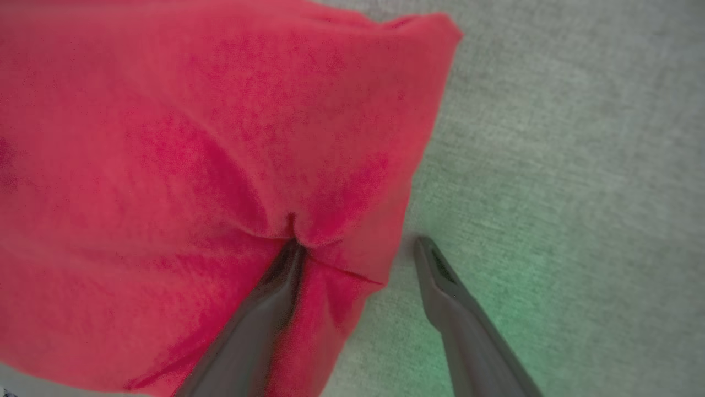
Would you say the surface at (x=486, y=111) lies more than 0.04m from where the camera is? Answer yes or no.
Yes

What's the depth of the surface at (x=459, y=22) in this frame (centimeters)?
~8.1cm

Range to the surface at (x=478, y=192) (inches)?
~3.4in

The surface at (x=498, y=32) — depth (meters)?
~0.080m

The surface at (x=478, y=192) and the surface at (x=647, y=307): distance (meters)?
~0.068m

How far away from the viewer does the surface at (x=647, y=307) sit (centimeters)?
~8.4cm

